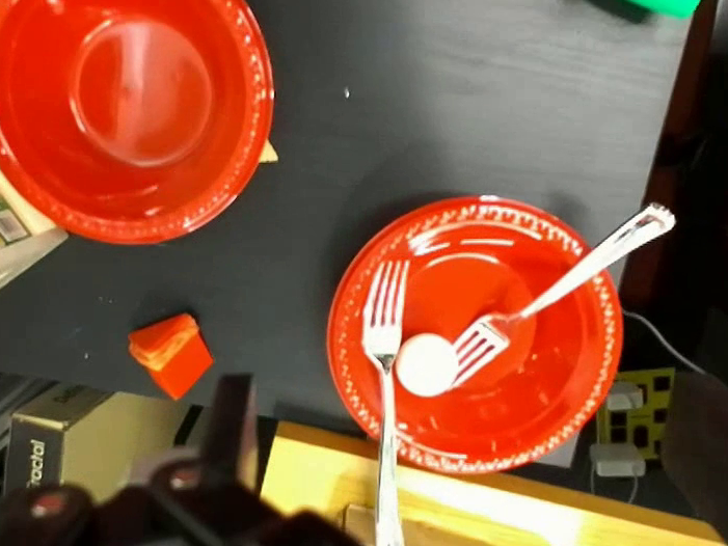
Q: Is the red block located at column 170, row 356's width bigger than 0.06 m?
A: no
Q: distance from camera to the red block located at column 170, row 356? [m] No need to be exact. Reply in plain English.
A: The red block located at column 170, row 356 sits about 0.49 m away.
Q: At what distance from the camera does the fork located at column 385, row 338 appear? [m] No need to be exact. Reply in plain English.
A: That's 0.47 m.
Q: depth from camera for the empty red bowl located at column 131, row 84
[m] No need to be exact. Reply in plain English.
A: Approximately 0.48 m.
